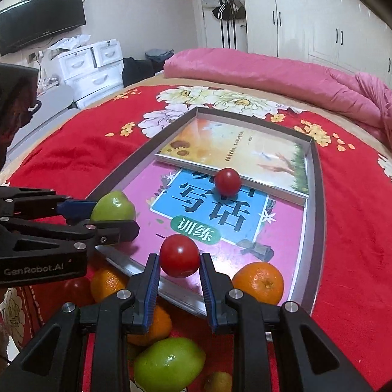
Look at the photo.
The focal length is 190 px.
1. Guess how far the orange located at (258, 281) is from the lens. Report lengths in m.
0.11 m.
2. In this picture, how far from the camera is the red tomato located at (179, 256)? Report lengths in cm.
10 cm.
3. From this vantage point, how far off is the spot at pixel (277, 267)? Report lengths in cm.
15 cm.
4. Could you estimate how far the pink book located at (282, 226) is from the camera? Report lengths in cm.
18 cm.
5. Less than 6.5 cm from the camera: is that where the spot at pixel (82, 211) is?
No.
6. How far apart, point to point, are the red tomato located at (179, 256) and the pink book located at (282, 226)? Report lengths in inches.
5 in.
